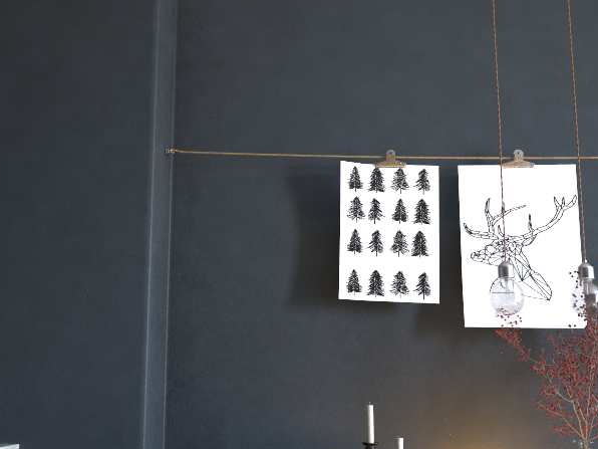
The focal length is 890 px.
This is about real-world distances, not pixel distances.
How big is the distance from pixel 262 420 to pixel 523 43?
1.90 m

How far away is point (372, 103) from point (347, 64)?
0.68ft

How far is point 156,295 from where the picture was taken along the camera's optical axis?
3507mm

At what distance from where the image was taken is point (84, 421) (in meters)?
3.34

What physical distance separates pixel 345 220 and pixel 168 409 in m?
1.05

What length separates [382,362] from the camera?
11.8 feet

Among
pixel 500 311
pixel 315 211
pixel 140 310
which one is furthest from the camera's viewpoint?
pixel 315 211

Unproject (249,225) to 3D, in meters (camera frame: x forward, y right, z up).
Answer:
(3.73, -0.21, 0.00)

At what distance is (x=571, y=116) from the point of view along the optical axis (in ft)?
12.2

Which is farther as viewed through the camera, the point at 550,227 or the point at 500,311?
the point at 550,227

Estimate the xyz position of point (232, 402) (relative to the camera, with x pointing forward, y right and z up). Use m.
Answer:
(3.61, -0.27, -0.72)

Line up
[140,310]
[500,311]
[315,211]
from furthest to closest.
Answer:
[315,211]
[140,310]
[500,311]

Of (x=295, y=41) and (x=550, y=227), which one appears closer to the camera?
(x=550, y=227)

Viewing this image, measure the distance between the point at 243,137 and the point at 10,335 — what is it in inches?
49.3

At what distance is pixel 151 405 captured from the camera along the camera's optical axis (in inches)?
134

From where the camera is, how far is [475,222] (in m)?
3.56

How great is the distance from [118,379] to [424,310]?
1.24 meters

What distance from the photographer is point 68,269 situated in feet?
11.3

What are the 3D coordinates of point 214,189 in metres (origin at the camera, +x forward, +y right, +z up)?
(3.77, -0.36, 0.15)

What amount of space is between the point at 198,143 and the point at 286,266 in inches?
26.0

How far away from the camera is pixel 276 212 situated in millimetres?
3728

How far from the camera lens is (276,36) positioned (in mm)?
3862
